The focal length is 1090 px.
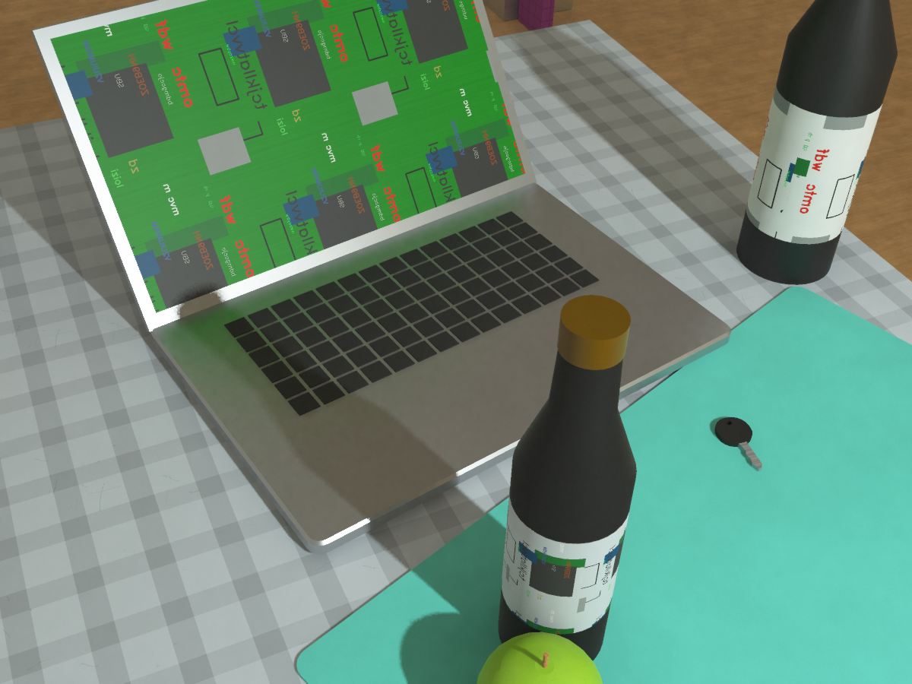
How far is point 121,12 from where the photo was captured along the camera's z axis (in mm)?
765

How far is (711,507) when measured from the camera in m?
0.69

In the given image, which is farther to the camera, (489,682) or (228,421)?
(228,421)

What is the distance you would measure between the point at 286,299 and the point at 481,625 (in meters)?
0.31

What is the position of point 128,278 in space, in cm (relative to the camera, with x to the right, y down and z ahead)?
(-23.4, -4.5, 77.7)

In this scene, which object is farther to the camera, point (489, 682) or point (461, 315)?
point (461, 315)

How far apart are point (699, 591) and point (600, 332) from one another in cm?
25.0

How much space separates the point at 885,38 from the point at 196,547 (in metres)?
0.56

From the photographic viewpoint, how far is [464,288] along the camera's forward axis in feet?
2.72

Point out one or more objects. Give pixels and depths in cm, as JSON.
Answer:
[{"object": "key", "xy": [737, 437], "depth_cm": 72.9}, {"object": "laptop", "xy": [343, 239], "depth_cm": 85.5}]

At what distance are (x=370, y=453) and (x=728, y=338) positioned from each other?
0.935 feet

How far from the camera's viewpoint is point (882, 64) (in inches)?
29.36

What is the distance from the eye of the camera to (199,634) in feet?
2.00

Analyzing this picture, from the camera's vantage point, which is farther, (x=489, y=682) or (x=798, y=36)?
(x=798, y=36)

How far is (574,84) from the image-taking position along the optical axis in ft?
3.62

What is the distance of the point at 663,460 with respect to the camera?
716 millimetres

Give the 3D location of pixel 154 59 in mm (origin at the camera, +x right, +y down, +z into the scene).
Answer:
(-215, -202, 777)

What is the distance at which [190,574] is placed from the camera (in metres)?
0.64
